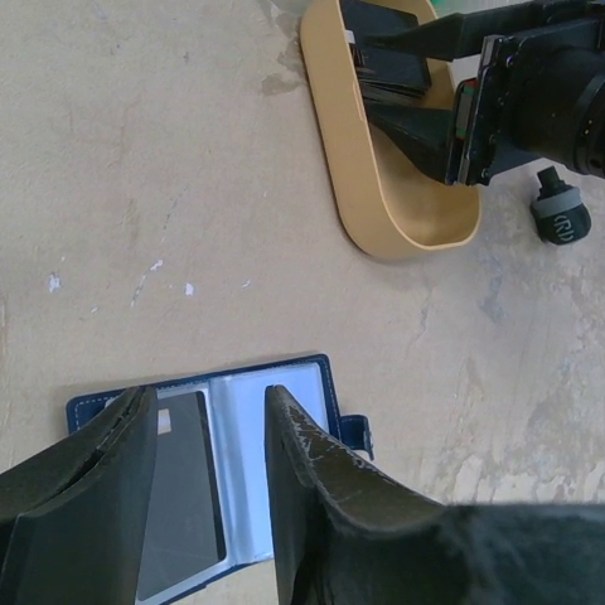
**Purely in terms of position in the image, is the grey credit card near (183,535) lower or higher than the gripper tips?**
lower

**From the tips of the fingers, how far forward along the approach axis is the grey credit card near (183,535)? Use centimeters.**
1.2cm

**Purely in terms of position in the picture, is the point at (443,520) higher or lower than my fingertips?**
lower

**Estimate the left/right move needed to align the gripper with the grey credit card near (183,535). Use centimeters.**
1.8cm left

